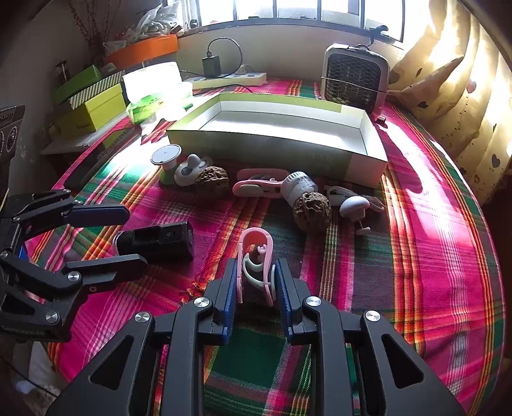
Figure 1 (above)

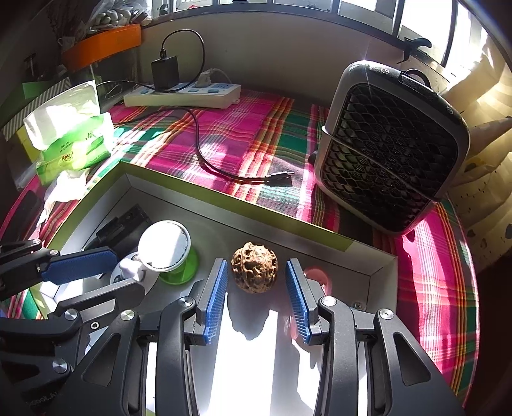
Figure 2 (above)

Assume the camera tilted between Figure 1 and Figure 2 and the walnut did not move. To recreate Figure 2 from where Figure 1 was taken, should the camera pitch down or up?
Up
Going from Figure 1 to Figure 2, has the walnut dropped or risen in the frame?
Dropped
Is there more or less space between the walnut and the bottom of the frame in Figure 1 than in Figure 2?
More
